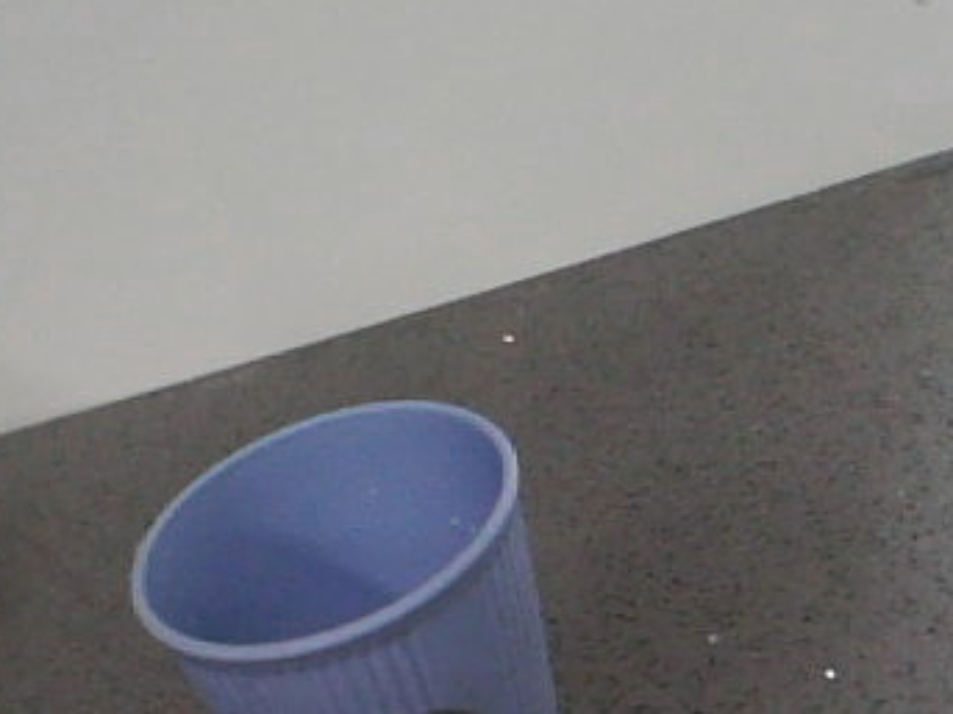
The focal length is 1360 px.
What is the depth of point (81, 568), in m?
0.494
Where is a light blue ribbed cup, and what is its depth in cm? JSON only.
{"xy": [334, 579], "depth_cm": 31.8}
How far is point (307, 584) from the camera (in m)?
0.316
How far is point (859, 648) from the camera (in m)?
0.347
